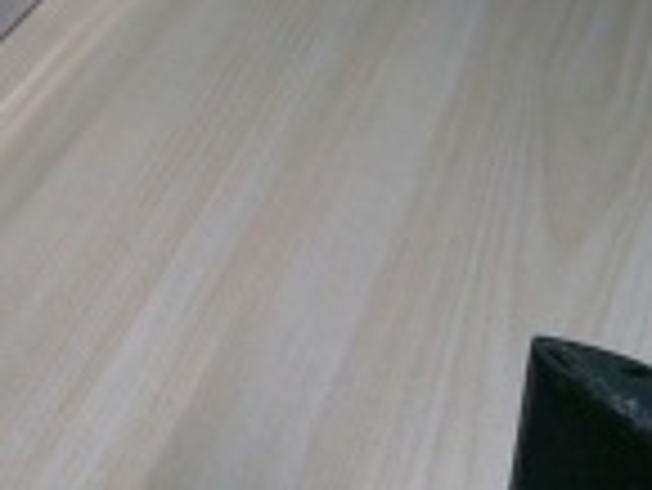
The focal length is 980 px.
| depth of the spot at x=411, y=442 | 19 cm |
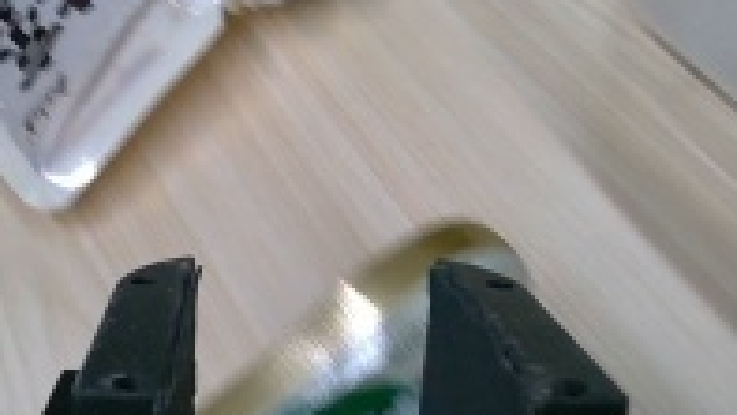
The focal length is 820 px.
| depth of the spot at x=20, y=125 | 20 cm |
